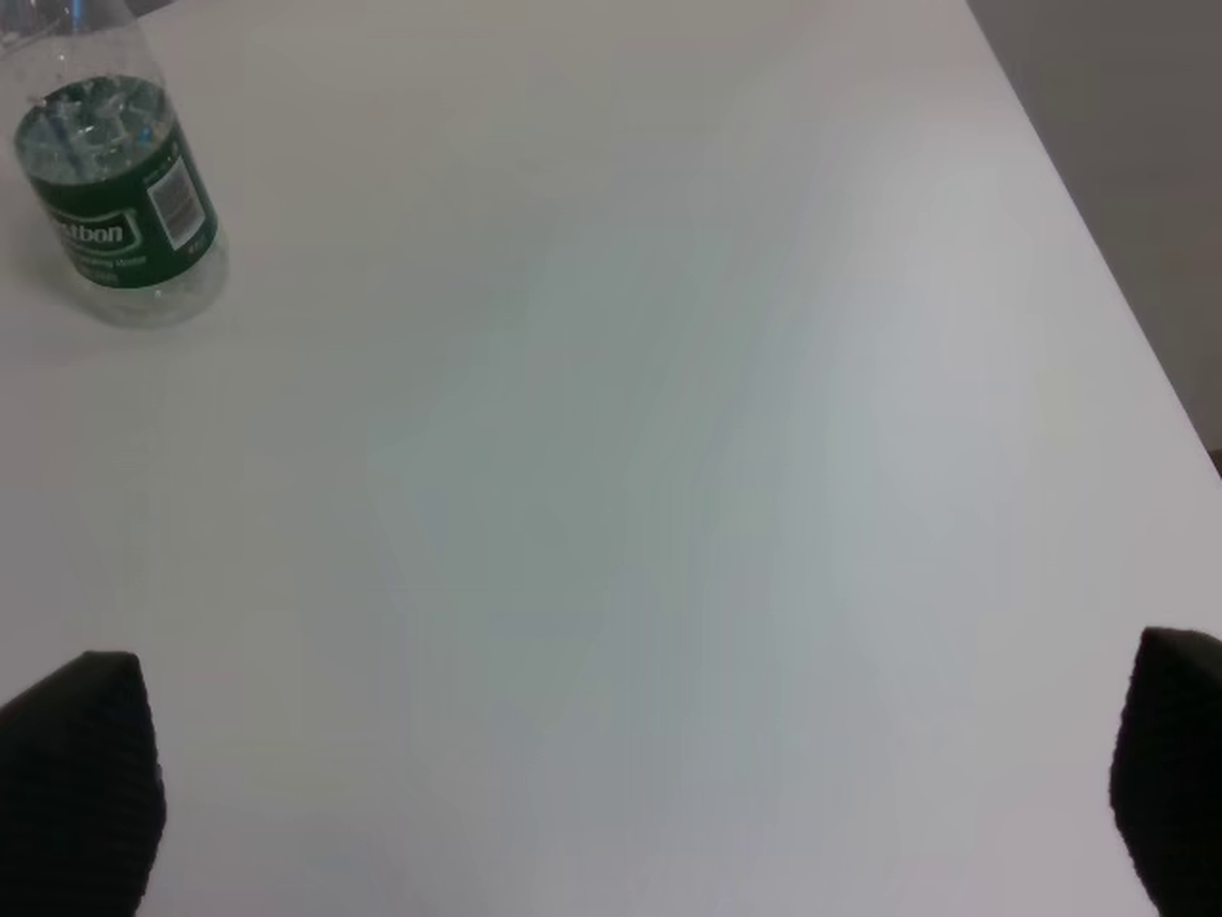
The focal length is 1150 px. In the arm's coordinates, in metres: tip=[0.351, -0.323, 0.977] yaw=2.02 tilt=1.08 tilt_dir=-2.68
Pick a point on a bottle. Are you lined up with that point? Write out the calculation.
Bottle: at (115, 213)
Spot straight below the gripper: below the image
Offset right in the image ≈ -0.183 m
Offset up in the image ≈ 0.280 m
Image right, in the arm's axes = (cos(yaw), sin(yaw)) = (cos(2.02), sin(2.02)) = (-0.434, 0.901)
Image up, in the arm's axes = (-sin(yaw), cos(yaw)) = (-0.901, -0.434)
Move = offset right * image right + offset up * image up = -0.183 * (-0.434, 0.901) + 0.280 * (-0.901, -0.434) = (-0.173, -0.286) m
Target = tip + move = (0.351, -0.323) + (-0.173, -0.286) = (0.178, -0.609) m
Distance to move = sqrt((-0.173)^2 + (-0.286)^2) = 0.334 m
Lined up (within 0.02 m)? 0.334 >= 0.02, so no
